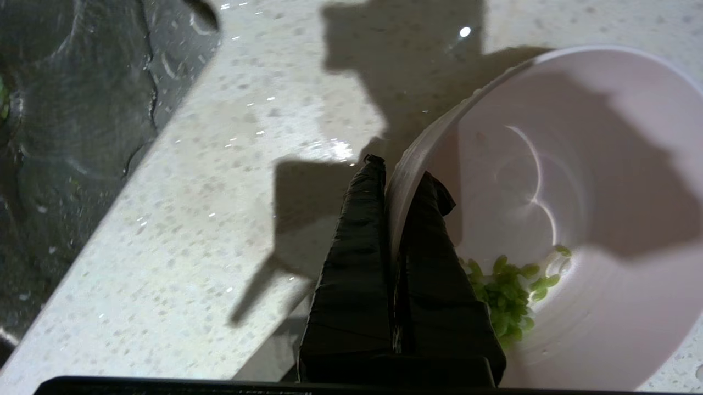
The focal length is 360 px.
(1) What distance separates the point at (229, 261) from the camera? Round it.
Solution: I'd estimate 0.18 metres.
(2) What is the depth value of the point at (432, 37)? Round it.
Solution: 0.16 metres.
(3) How far does the point at (222, 346) lie from the point of view of this shot? Round it.
Solution: Maybe 0.19 metres.
(4) What's the z-distance of the point at (243, 226) from the camera? Round it.
Solution: 0.18 metres from the camera.
(5) Quick one: depth of the point at (355, 125)? Round it.
Solution: Roughly 0.17 metres from the viewpoint.
(6) From where this photo was taken, how far away is the point at (478, 218)? Round it.
Solution: 0.17 metres, roughly.
(7) Tell me the distance between the camera and the point at (430, 44). Round it.
Solution: It's 0.16 metres away.
